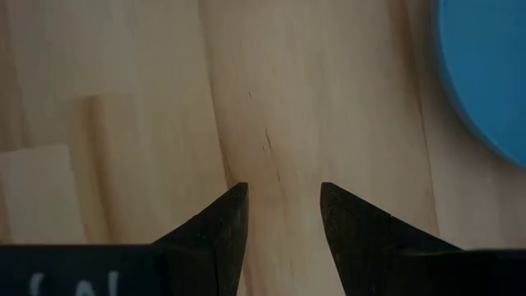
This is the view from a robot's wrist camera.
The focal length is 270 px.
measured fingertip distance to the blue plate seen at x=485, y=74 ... 6.5 in
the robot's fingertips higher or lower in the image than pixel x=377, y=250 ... higher
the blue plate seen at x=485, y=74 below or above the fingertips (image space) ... above
